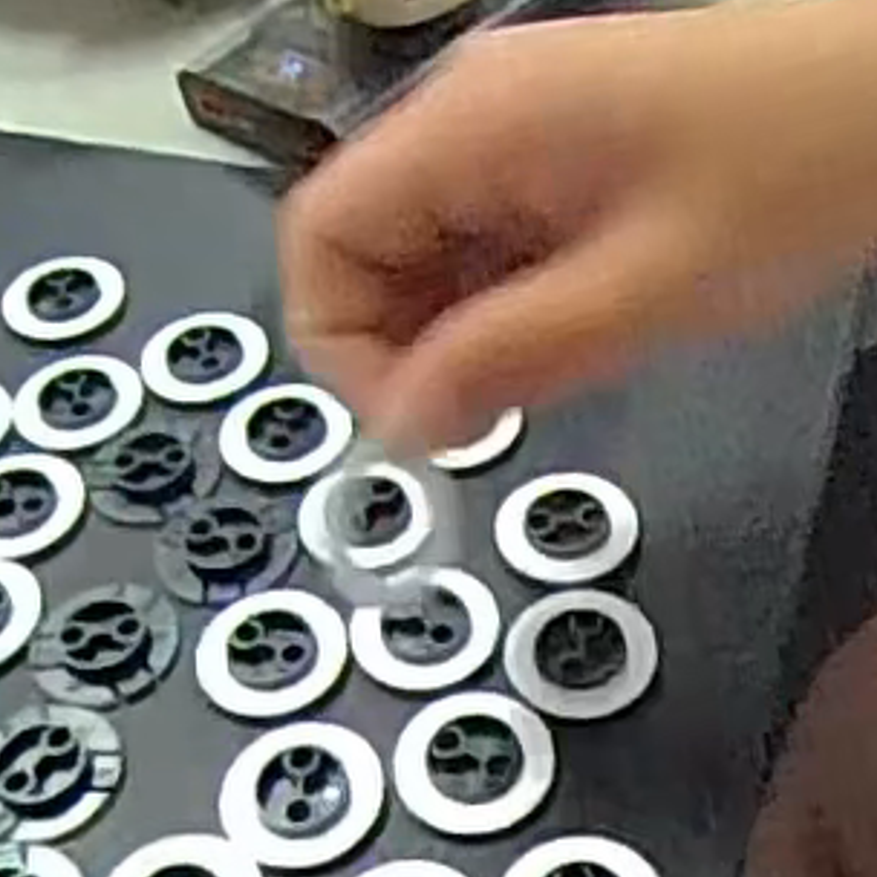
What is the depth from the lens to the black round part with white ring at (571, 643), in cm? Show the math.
Opposite edges: (501, 655), (659, 655)
Real span across the view ≈ 3.0 cm
Span in the image = 659 − 501 = 158 px
Focal length ≈ 1710 px
Depth = focal length × real span ÷ span in the image = 1710 × 3.0 ÷ 158 = 32.5 cm
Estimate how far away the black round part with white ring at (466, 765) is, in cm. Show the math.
Opposite edges: (391, 762), (557, 762)
Real span across the view ≈ 3.0 cm
Span in the image = 557 − 391 = 166 px
Depth = focal length × real span ÷ span in the image = 1710 × 3.0 ÷ 166 = 30.9 cm
